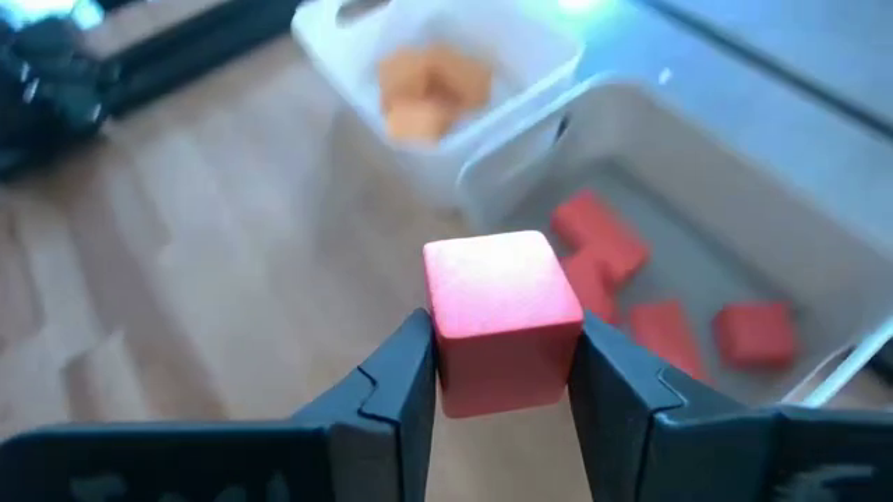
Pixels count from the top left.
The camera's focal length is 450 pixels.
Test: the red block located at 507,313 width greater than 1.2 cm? yes
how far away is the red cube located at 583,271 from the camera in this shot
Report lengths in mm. Depth: 274 mm.
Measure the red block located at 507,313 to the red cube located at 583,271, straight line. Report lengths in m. Best guess: 0.194 m.
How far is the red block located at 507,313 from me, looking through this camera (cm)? 9.3 cm or so.
